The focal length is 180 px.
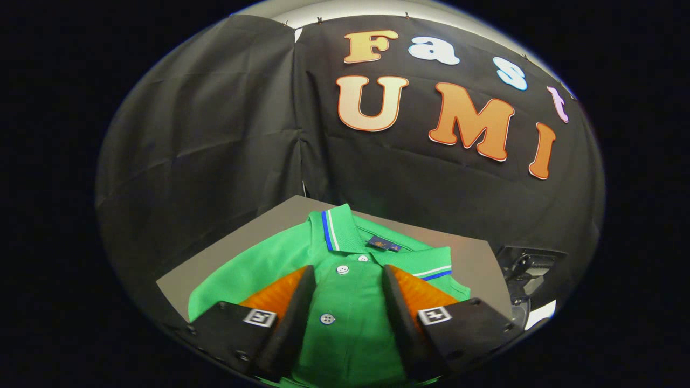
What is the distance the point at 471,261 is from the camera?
0.678 feet

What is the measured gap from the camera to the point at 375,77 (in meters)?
0.638

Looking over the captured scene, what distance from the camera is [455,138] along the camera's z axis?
2.083ft

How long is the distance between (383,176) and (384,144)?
18.4cm

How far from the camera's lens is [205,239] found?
0.610 meters

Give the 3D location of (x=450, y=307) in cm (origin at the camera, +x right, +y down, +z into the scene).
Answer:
(5.1, 6.1, 6.1)

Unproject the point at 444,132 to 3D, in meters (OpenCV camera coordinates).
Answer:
(0.426, -0.352, 0.644)

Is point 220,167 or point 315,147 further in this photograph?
point 315,147

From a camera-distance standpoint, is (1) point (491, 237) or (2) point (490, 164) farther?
(1) point (491, 237)

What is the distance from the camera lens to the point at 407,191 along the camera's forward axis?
850 millimetres

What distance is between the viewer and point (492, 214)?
678mm

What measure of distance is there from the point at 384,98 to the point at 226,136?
2.462 ft

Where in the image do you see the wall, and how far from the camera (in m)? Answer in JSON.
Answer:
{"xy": [215, 134], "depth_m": 0.545}

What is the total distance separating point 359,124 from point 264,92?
54.3cm

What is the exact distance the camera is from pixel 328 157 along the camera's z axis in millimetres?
960

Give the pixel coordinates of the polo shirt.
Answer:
(345, 302)

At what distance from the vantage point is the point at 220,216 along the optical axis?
2.202 feet

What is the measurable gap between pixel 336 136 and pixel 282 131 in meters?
0.294

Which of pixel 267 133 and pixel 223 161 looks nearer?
pixel 223 161
